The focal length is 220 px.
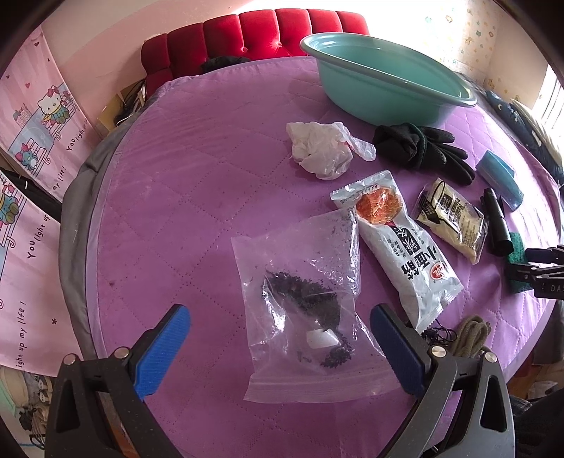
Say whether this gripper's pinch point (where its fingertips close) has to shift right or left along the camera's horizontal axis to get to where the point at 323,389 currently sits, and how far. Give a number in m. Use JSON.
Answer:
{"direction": "right", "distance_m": 0.033}

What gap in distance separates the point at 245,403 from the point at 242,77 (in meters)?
0.486

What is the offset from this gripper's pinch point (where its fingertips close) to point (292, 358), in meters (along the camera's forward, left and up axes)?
(0.013, -0.011, -0.049)

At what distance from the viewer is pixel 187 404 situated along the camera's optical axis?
127mm

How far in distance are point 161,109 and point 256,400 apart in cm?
43.3

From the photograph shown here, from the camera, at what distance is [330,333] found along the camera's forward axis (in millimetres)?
146

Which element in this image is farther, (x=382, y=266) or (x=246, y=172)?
(x=246, y=172)

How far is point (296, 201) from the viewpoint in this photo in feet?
0.648

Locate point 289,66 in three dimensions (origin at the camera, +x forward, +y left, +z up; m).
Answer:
(0.346, -0.024, 0.377)

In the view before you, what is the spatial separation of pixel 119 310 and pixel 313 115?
1.070 ft

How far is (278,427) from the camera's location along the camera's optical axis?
0.120 m

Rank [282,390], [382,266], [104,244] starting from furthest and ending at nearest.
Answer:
[104,244] > [382,266] > [282,390]

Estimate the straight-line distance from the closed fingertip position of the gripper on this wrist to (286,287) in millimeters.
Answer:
34

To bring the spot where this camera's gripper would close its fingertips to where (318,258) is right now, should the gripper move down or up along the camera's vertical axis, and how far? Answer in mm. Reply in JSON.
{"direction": "up", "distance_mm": 23}

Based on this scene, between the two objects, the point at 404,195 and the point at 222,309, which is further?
the point at 404,195

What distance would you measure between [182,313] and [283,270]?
0.090m

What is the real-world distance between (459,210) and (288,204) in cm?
18.8

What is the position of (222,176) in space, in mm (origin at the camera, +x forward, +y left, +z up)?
(214, 57, 71)

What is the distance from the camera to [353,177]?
0.683 feet

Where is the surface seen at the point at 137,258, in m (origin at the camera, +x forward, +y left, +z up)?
(0.180, 0.137, -0.014)

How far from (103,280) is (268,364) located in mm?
186

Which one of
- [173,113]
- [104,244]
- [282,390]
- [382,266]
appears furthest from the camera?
[173,113]

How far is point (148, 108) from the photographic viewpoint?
30.1 cm

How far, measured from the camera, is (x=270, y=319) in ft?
0.495

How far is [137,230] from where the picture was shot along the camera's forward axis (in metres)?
0.192

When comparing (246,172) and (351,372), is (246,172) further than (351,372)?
Yes

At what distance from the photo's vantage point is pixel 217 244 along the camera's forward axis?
0.601 ft
